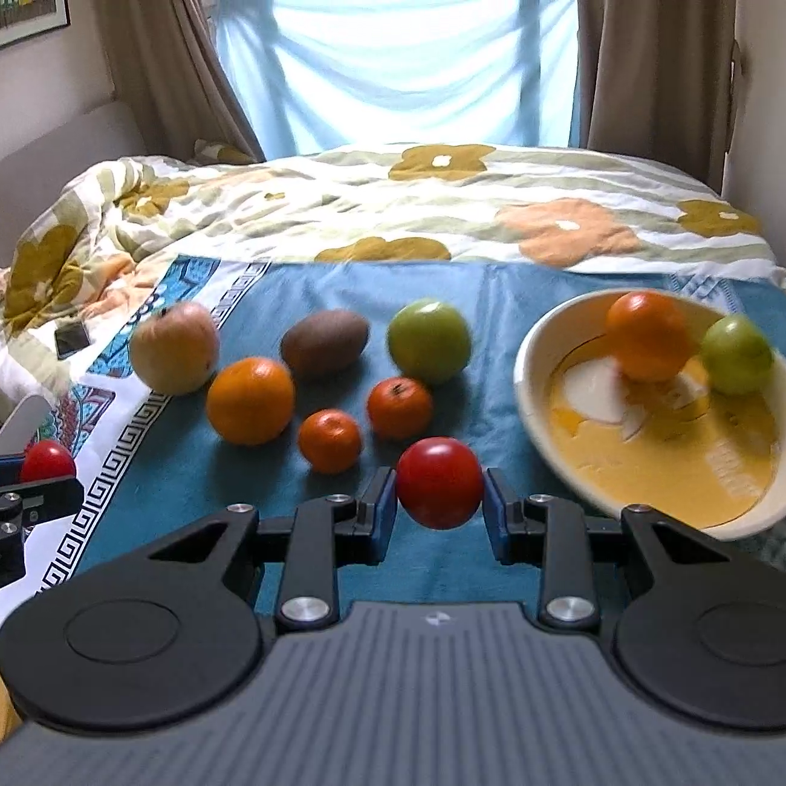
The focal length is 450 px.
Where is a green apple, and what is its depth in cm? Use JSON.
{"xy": [428, 337], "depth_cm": 28.0}
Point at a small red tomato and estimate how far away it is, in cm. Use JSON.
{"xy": [438, 473], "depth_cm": 12.6}
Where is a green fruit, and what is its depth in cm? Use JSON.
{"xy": [737, 353], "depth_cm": 24.4}
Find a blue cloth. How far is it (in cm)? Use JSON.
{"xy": [182, 473], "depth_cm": 26.0}
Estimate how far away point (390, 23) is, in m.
1.219
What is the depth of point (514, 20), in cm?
117.2
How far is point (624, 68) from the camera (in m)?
1.076
